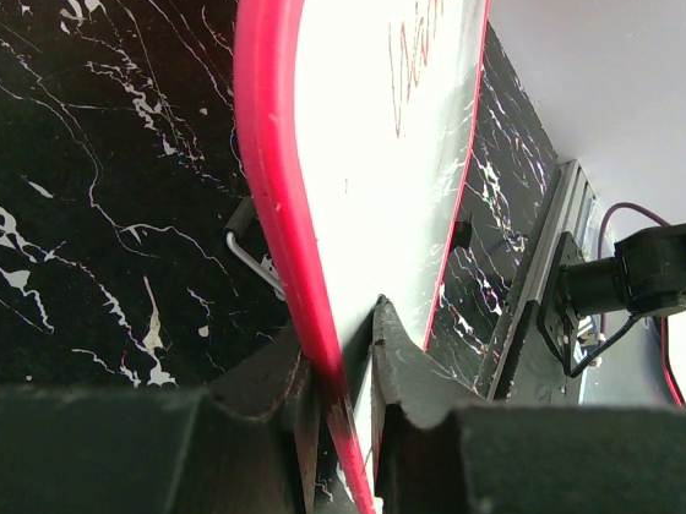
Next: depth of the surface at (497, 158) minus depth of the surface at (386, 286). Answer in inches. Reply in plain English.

The gap is 16.1 inches.

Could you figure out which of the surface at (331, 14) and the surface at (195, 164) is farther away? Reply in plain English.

The surface at (195, 164) is deeper.

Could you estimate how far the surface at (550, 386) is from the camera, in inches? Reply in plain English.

Looks like 19.3 inches.

